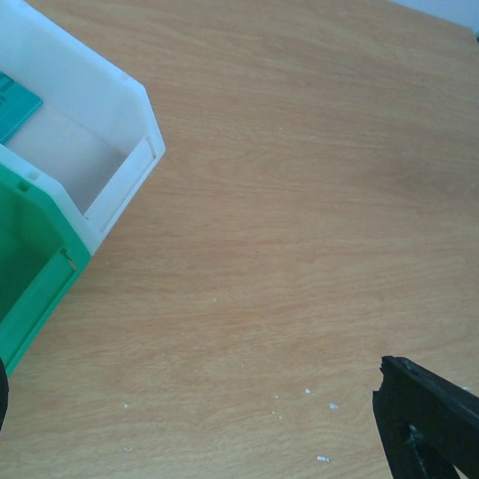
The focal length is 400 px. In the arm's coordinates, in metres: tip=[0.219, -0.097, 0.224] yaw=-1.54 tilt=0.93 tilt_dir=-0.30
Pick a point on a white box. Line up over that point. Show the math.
White box: pixel (91, 145)
Spot straight below the gripper: (70, 395)
Offset right in the image: about -0.008 m, after correcting for the viewing angle (in raw pixels, the point is right of the landing spot)
Offset up in the image: about 0.208 m
Image right, in the arm's axes = (cos(yaw), sin(yaw)) = (cos(-1.54), sin(-1.54)) = (0.031, -1.000)
Image up, in the arm's axes = (-sin(yaw), cos(yaw)) = (1.000, 0.031)
Move = offset right * image right + offset up * image up = -0.008 * (0.031, -1.000) + 0.208 * (1.000, 0.031) = (0.208, 0.014) m
Target = tip + move = (0.219, -0.097) + (0.208, 0.014) = (0.427, -0.083) m
Distance to move = sqrt(0.208^2 + 0.014^2) = 0.208 m
Lined up before moving (within 0.02 m)? 0.208 >= 0.02, so no
